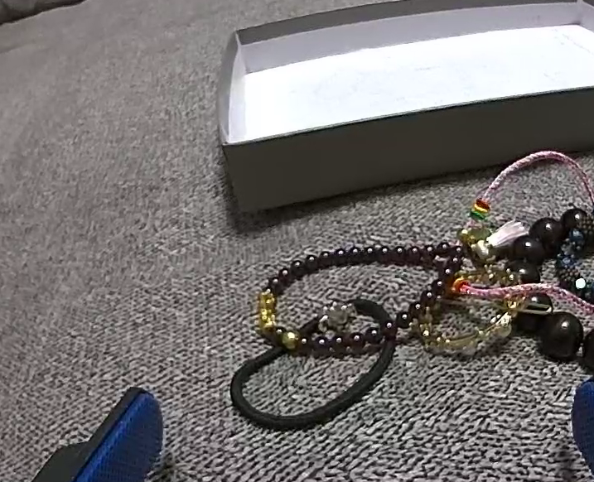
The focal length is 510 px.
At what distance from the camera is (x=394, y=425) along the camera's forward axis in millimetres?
129

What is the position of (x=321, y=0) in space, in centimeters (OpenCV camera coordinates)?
(1.9, -25.4, 49.9)

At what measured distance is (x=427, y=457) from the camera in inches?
4.68

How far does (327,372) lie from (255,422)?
2.8 cm

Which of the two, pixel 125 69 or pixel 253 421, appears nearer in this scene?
pixel 253 421

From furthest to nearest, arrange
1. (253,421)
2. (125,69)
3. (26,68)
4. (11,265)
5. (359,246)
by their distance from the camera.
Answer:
(26,68) → (125,69) → (11,265) → (359,246) → (253,421)

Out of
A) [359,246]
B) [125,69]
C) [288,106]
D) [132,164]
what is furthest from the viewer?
[125,69]

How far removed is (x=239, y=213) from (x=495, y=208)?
0.115 meters

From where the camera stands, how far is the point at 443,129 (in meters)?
0.207

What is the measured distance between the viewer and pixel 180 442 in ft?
0.440

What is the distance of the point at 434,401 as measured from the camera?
0.133 m

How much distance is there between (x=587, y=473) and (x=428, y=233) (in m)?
0.113

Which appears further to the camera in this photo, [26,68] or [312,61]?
[26,68]

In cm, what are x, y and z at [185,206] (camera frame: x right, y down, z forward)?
(-5.5, -1.7, 24.4)

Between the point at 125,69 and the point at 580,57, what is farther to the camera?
the point at 125,69

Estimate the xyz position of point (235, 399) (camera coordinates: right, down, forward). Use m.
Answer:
(-0.019, 0.046, 0.145)

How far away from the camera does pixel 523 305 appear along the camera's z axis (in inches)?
5.68

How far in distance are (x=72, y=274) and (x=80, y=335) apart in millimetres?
46

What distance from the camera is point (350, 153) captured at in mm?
212

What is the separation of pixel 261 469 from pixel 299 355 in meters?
0.047

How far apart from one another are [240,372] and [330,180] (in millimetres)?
98

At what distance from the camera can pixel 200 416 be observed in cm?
14.3

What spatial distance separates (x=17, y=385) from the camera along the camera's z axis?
0.164 m
